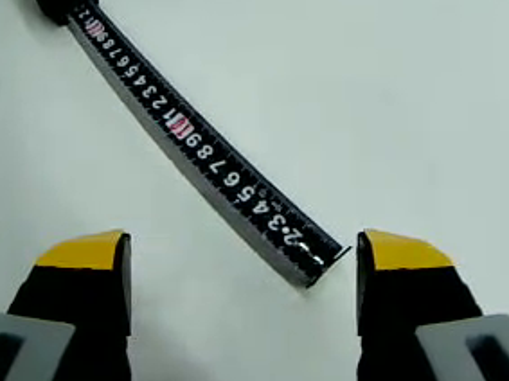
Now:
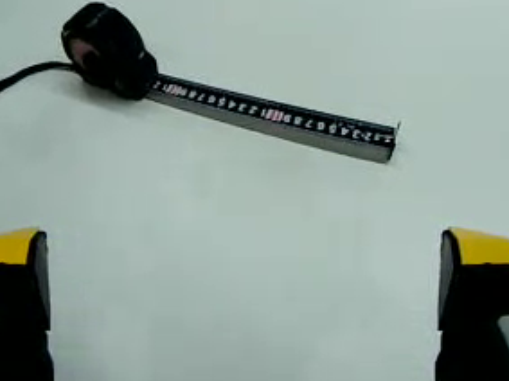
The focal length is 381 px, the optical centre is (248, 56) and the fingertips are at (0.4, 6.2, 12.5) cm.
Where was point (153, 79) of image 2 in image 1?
[84, 6]
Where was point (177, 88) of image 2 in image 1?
[98, 29]
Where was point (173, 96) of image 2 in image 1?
[88, 36]
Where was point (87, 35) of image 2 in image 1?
out of view
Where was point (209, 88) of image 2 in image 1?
[129, 47]
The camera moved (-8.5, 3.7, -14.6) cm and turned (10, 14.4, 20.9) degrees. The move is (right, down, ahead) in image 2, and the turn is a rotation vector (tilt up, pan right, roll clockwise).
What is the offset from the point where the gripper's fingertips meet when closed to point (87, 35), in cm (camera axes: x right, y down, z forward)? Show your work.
In image 1: out of view, so can't triangulate
Depth by eye ≈ 32.0 cm
Right of the camera ≈ -14.4 cm
Down from the camera ≈ -1.9 cm
From the fingertips = (right, down, depth) - fingertips = (-14.4, -1.9, 32.0) - (0.4, 6.2, 12.5) = (-14.8, -8.1, 19.5) cm
Would closing now pinch that exact spot? no
